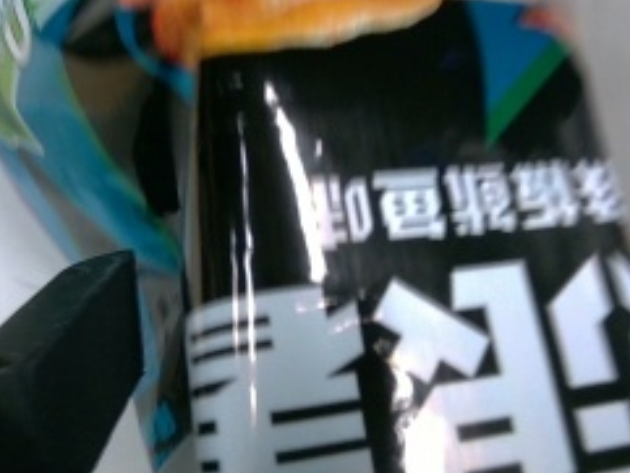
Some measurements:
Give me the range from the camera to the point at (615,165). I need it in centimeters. 15.1 cm
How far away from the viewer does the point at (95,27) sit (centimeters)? 8.1 cm
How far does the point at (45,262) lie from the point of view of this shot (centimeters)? 14.6 cm
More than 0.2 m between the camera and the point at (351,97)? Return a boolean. false
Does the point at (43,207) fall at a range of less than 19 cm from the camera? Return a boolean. true
